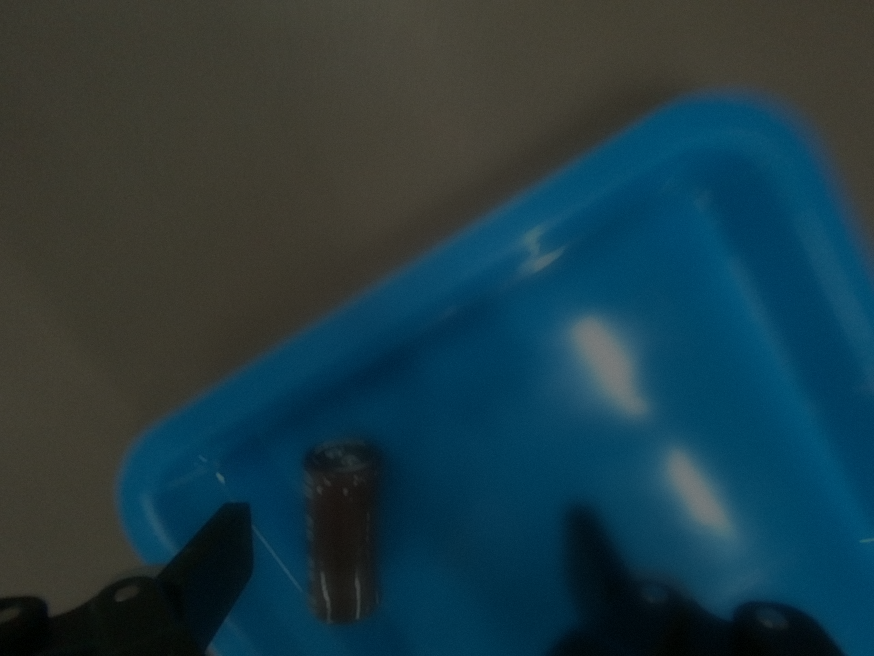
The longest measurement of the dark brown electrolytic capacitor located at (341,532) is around 6.6 cm.
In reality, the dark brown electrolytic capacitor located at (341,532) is 2.4 cm wide.
